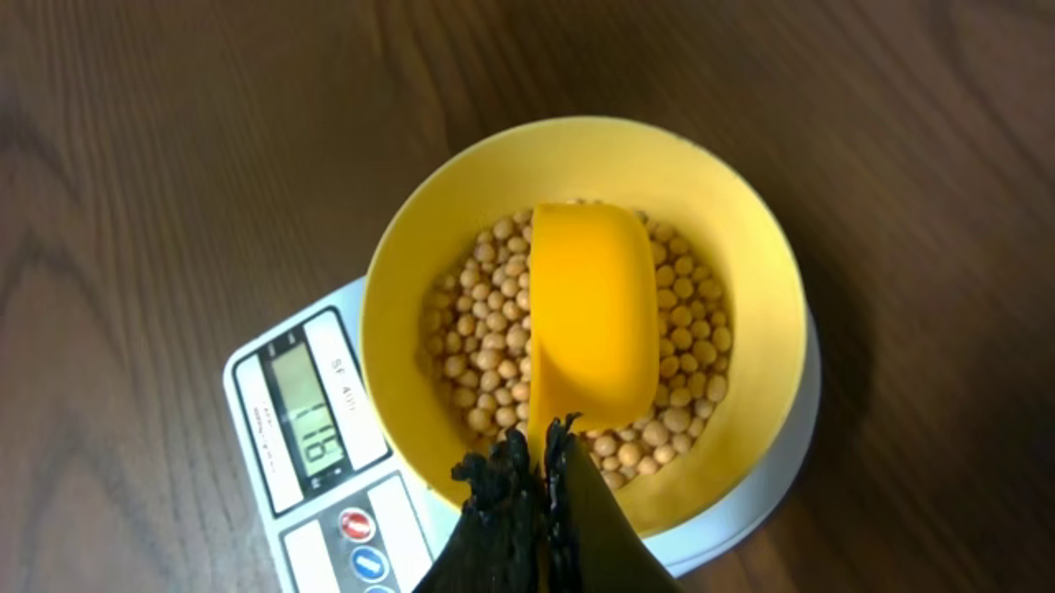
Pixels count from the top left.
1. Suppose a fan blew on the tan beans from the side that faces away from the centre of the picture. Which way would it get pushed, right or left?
Left
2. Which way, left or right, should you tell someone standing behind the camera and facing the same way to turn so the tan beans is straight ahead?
Right
